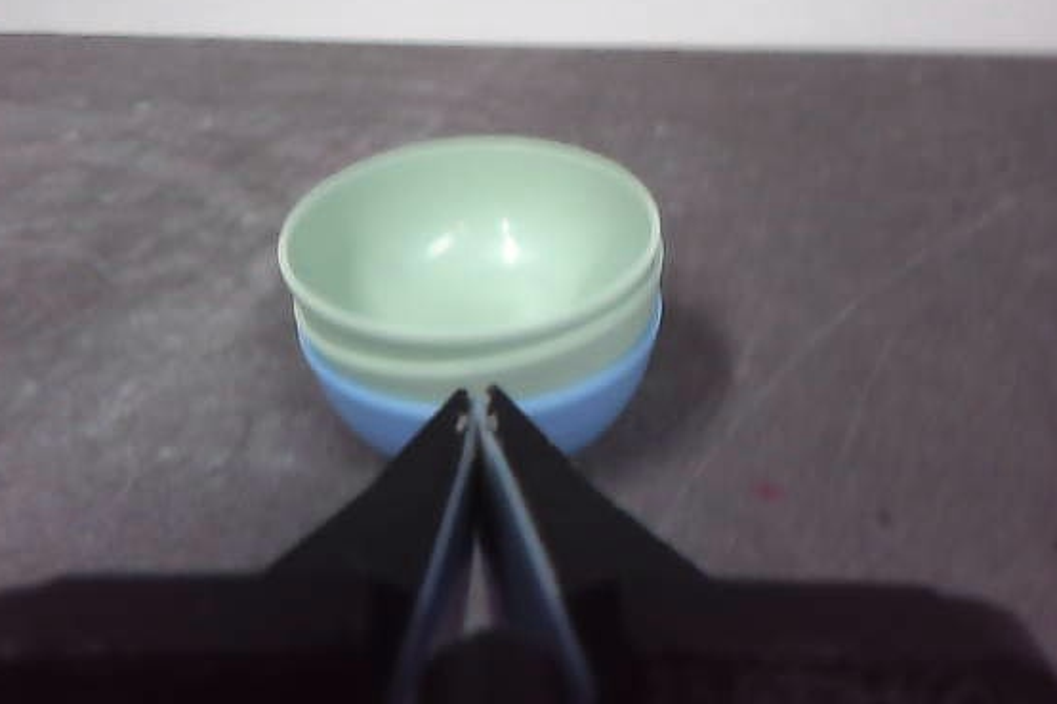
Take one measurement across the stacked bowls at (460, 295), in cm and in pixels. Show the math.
True span ~ 12.3 cm
Opposite edges: (293, 297), (661, 293)
Apparent span = sqrt((661 - 293)**2 + (297 - 293)**2) = 368 px
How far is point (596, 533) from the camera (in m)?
0.09
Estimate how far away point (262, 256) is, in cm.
47.8
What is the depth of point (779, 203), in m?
0.49
